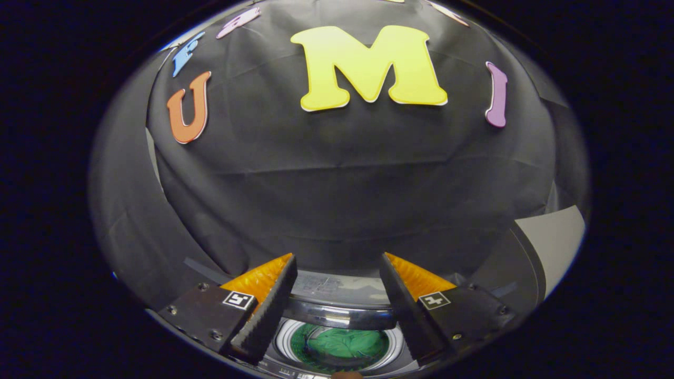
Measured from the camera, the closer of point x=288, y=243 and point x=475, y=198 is point x=475, y=198.
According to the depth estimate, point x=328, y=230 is 23.9 inches from the camera.
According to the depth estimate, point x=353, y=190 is 19.5 inches from the camera.
